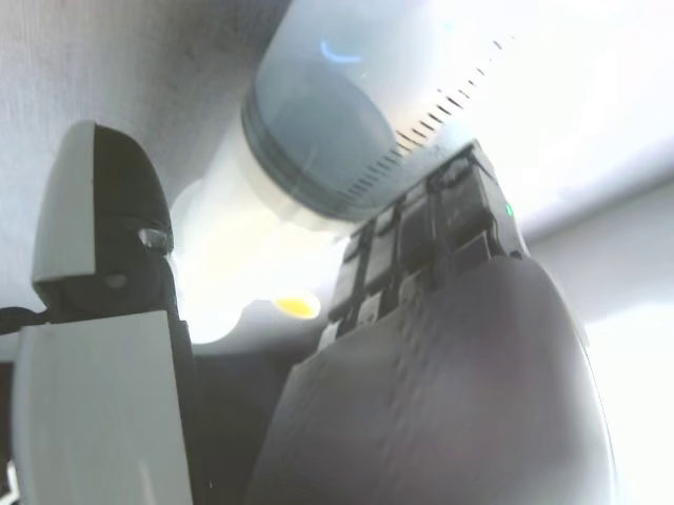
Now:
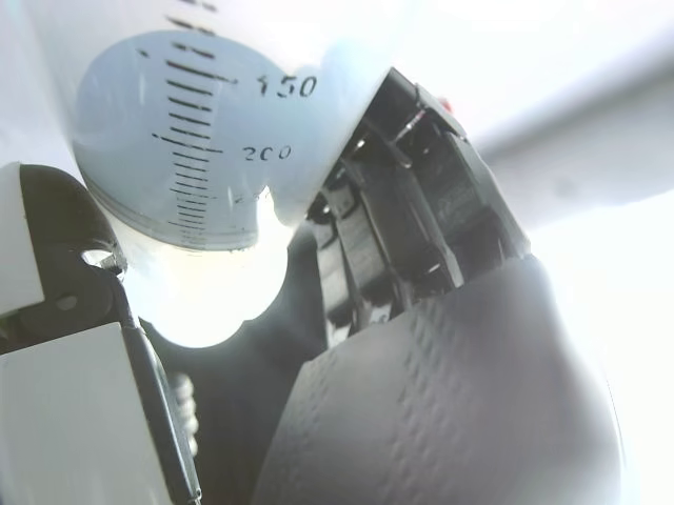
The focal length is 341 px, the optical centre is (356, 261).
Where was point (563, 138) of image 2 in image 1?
[593, 232]
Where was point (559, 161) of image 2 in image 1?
[592, 255]
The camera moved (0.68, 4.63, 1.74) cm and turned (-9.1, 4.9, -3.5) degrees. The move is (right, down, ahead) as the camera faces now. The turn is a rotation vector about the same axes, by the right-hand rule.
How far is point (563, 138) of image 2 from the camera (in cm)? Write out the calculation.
Same point in image 1: (593, 232)
Lens distortion: small
Corrected for the turn = (593, 232) rotated by (9.1, -4.9, 3.5) degrees = (560, 193)
Parallax in y = 193 - 138 = 55 px
Pixels from centre = 193 - 261 = -68 px
Depth = (focal length * move down - pixels from centre * move ahead) / parallax = (341 * 4.63 - (-68) * 1.74) / 55 = (1578.83 - (-118.32)) / 55 = 1697.15 / 55 = 30.9 cm
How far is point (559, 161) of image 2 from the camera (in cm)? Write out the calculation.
Same point in image 1: (592, 255)
Lens distortion: small
Corrected for the turn = (592, 255) rotated by (9.1, -4.9, 3.5) degrees = (555, 215)
Parallax in y = 215 - 161 = 54 px
Pixels from centre = 215 - 261 = -46 px
Depth = (focal length * move down - pixels from centre * move ahead) / parallax = (341 * 4.63 - (-46) * 1.74) / 54 = (1578.83 - (-80.04)) / 54 = 1658.87 / 54 = 30.7 cm
